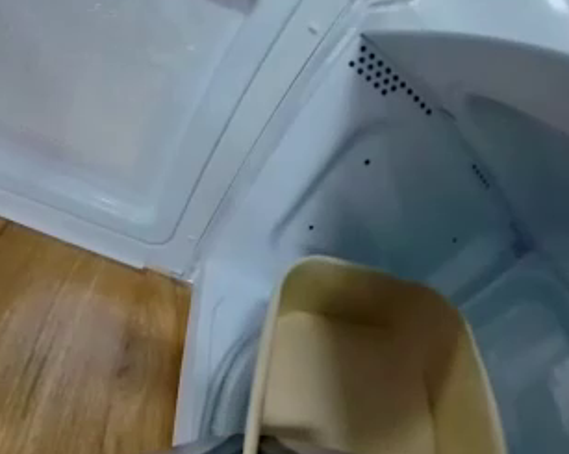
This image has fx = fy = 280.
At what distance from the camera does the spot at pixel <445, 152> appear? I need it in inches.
7.3 in from the camera.

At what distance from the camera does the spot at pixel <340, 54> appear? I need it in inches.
5.6 in from the camera.

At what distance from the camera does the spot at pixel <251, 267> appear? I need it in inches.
8.8 in from the camera.

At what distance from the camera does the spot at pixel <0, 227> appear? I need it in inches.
6.6 in from the camera.

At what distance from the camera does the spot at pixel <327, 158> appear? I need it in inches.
7.0 in from the camera.

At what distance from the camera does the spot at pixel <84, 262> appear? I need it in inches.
7.6 in from the camera.

